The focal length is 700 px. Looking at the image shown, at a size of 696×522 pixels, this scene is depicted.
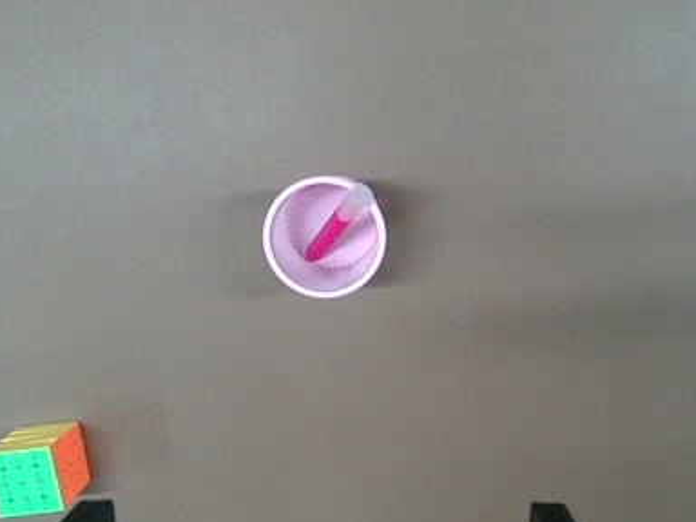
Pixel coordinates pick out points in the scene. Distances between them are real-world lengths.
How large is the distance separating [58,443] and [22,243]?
0.179 meters

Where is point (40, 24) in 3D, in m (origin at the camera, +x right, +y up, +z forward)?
(-0.258, 0.199, 0.600)

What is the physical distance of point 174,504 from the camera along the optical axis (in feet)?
2.177

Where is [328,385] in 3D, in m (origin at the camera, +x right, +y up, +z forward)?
(-0.017, -0.113, 0.637)

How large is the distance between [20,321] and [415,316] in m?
0.358

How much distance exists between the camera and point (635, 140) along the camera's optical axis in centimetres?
58.8

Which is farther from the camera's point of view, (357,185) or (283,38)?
(283,38)

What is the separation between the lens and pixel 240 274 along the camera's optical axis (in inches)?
24.60

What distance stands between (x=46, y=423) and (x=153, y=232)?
0.692 ft

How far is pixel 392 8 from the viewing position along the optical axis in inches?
22.94

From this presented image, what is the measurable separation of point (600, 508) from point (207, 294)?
0.414 m

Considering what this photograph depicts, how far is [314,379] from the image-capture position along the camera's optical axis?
636mm

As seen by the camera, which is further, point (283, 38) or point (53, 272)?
point (53, 272)

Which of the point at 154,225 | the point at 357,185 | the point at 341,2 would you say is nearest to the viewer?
the point at 357,185

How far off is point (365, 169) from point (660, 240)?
263 mm

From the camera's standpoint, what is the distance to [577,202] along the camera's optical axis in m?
0.599

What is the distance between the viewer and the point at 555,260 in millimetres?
608

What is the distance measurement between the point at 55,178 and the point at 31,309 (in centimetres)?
12.1

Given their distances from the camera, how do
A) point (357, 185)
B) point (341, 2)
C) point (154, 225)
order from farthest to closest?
point (154, 225)
point (341, 2)
point (357, 185)

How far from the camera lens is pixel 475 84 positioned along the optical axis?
1.931 feet

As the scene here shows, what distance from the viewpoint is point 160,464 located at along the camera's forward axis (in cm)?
65.8

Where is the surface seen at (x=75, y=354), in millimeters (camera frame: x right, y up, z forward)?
(-249, -86, 645)

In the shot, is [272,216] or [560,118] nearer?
[272,216]
